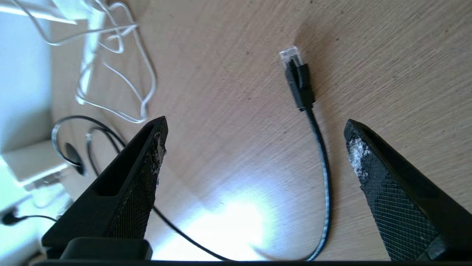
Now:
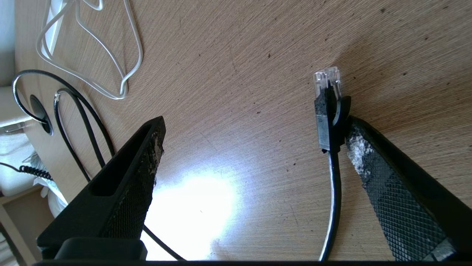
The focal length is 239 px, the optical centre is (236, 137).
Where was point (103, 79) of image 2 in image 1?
[126, 109]
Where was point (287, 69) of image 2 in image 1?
[262, 59]
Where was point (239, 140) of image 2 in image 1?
[240, 127]
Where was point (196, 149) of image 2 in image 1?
[208, 147]
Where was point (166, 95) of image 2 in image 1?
[178, 107]
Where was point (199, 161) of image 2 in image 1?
[212, 157]
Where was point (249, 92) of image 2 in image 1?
[239, 85]
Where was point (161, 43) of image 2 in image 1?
[169, 66]
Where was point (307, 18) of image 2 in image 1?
[266, 19]
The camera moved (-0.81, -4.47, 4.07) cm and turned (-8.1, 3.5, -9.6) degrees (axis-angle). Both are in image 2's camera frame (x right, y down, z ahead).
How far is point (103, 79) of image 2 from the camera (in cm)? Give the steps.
Match in image 1: (126, 109)
Lens distortion: small
Without the rotation = (126, 109) rotated by (8.1, -3.5, 9.6) degrees = (113, 52)
Parallax in y = 52 - 79 = -27 px
Pixels from centre = 52 - 137 = -85 px
Depth = (focal length · move down - pixels from centre · move ahead) / parallax = (239 · (-4.47) - (-85) · 4.07) / (-27) = (-1068.33 - (-345.95)) / (-27) = -722.38 / (-27) = 26.8 cm
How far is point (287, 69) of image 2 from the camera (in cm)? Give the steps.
Match in image 1: (262, 59)
Lens distortion: small
Without the rotation = (262, 59) rotated by (8.1, -3.5, 9.6) degrees = (265, 25)
Parallax in y = 25 - 69 = -44 px
Pixels from centre = 25 - 137 = -112 px
Depth = (focal length · move down - pixels from centre · move ahead) / parallax = (239 · (-4.47) - (-112) · 4.07) / (-44) = (-1068.33 - (-455.84)) / (-44) = -612.49 / (-44) = 13.9 cm
